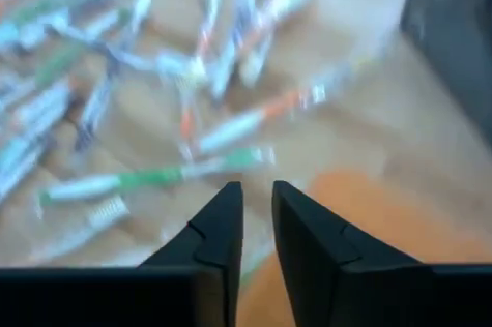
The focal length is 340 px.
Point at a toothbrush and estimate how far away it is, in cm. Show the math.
Location: (87, 188)
Edge pixels: (40, 197), (273, 154)
Apparent size = √((273 − 40)² + (197 − 154)²) = 237 px
Real size ≈ 19.8 cm
Distance = focal length × real size ÷ apparent size = 340 × 19.8 ÷ 237 = 28.4 cm
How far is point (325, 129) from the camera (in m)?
0.28
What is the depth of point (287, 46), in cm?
31.9
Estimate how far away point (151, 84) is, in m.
0.32
